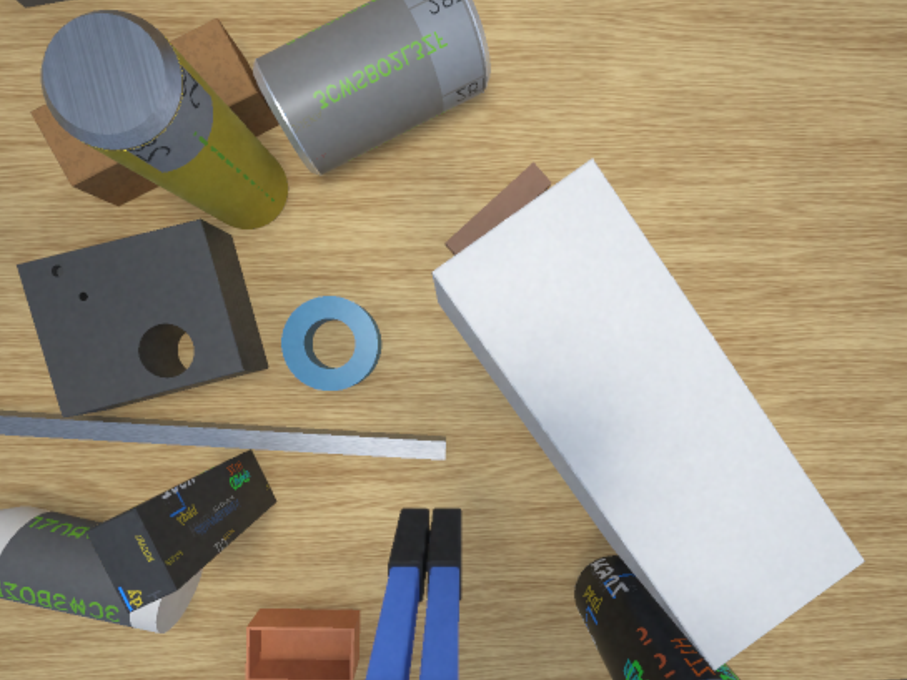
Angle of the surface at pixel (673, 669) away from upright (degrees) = 0
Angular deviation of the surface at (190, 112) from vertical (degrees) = 0
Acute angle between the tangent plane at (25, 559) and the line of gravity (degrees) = 66
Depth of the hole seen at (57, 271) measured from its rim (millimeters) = 4
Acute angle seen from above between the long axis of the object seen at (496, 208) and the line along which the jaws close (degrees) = 42
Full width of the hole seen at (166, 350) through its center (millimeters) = 31
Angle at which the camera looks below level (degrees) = 89
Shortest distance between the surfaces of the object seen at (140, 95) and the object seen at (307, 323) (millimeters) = 58
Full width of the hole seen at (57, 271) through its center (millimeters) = 7
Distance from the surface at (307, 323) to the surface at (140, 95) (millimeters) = 143
